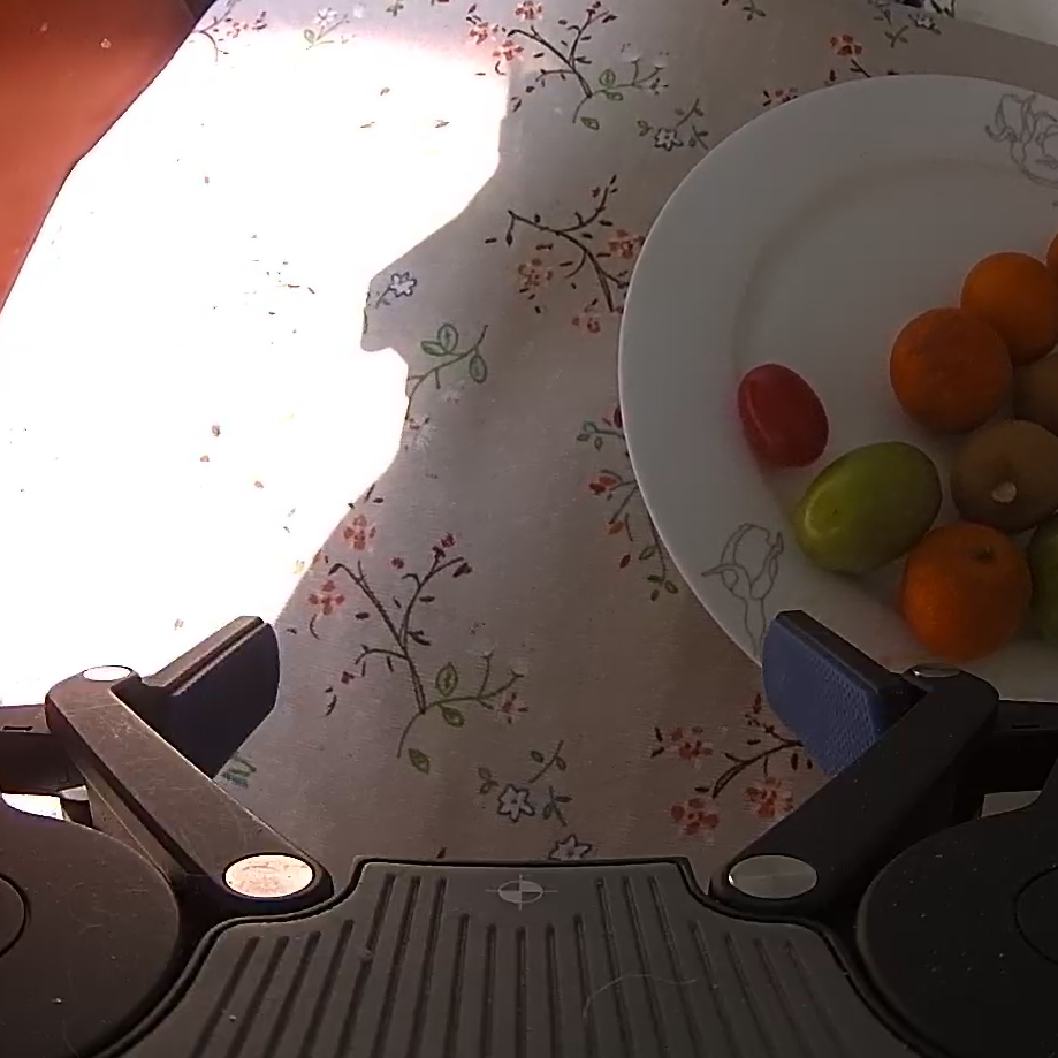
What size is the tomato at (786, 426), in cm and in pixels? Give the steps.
Real span: about 2.6 cm
Edge pixels: (765, 364), (799, 465)
Span in the image = sqrt((799 - 765)^2 + (465 - 364)^2) = 107 px
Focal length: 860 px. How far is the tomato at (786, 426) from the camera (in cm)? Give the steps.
Depth = focal length * real span / span in the image = 860 * 2.6 / 107 = 20.9 cm
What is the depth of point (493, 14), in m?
0.306
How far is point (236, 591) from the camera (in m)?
0.235
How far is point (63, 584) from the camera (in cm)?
24.8
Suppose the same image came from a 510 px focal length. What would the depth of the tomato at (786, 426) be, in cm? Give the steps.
Depth = focal length * real span / span in the image = 510 * 2.6 / 107 = 12.4 cm
